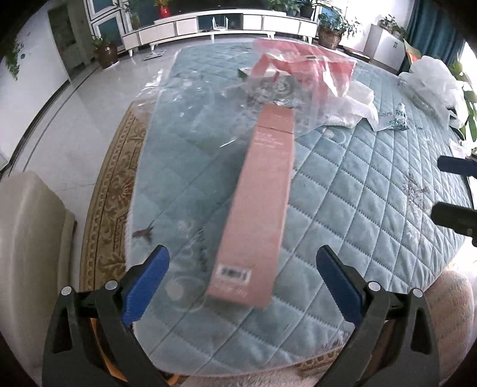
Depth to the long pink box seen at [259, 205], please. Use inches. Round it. About 5 inches from the camera.
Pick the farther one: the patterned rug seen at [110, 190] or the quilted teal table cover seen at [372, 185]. That would be the patterned rug.
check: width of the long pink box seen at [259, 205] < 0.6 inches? no
